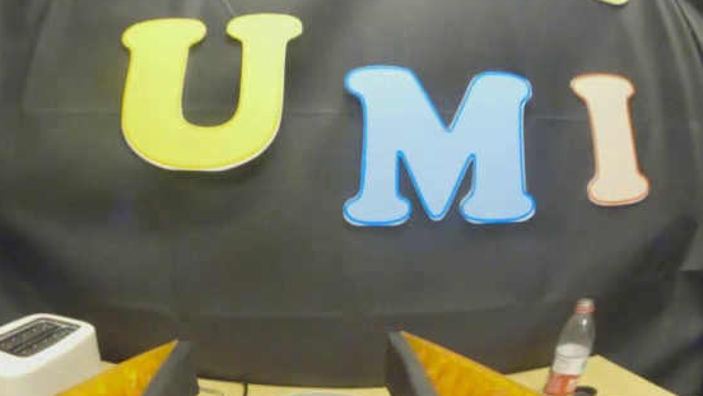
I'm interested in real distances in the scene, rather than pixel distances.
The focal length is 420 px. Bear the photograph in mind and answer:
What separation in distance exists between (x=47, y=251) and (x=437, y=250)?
73.1 centimetres

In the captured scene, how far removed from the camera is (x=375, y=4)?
2.390 feet

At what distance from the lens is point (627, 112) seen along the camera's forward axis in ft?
2.451

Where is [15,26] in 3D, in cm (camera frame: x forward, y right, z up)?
(61.2, -75.2, 44.2)

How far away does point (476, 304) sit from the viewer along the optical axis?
704mm

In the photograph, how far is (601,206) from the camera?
743 millimetres

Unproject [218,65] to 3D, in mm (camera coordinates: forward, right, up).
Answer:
(687, -242, 279)

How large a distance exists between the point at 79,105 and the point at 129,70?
0.418ft

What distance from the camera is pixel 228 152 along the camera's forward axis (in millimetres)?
674

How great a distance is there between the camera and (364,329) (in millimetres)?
689

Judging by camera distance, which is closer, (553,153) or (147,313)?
(147,313)

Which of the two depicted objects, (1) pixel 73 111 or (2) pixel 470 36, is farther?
(2) pixel 470 36

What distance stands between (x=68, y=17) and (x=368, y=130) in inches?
27.79

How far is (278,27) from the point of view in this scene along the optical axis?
0.701 metres

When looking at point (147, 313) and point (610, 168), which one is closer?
point (147, 313)

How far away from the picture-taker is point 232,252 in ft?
2.201

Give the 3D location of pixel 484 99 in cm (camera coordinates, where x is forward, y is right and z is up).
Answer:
(73.1, 26.0, 20.5)

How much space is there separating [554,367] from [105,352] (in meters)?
0.815

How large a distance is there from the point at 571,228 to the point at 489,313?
248 millimetres

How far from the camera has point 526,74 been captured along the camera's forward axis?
0.752 meters

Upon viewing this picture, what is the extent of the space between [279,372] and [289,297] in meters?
0.169
